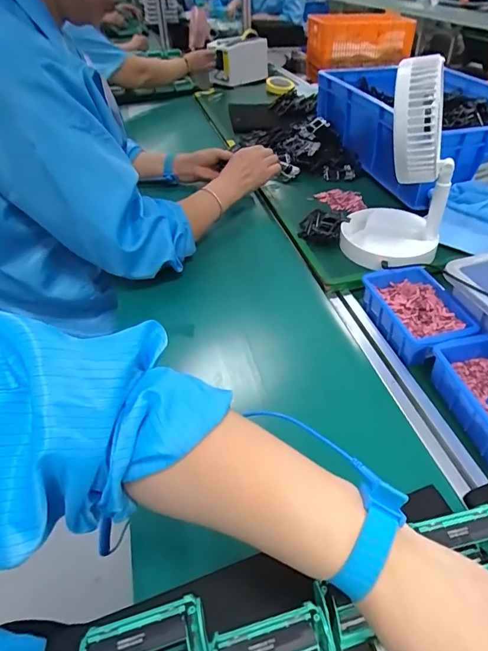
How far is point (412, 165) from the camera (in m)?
0.538
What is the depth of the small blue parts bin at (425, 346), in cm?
57.3
